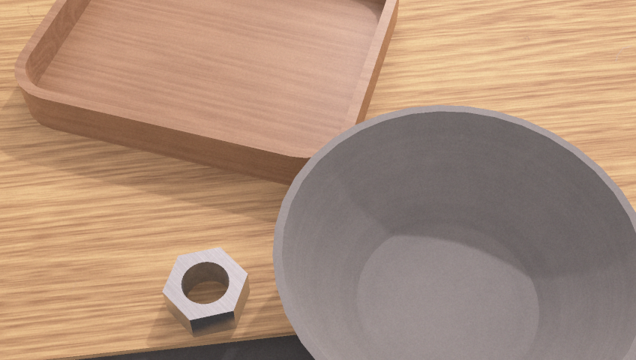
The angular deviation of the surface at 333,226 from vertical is 37°.
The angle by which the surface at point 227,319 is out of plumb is 0°.
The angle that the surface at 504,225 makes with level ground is 37°.
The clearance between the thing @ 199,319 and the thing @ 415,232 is 0.019 metres.
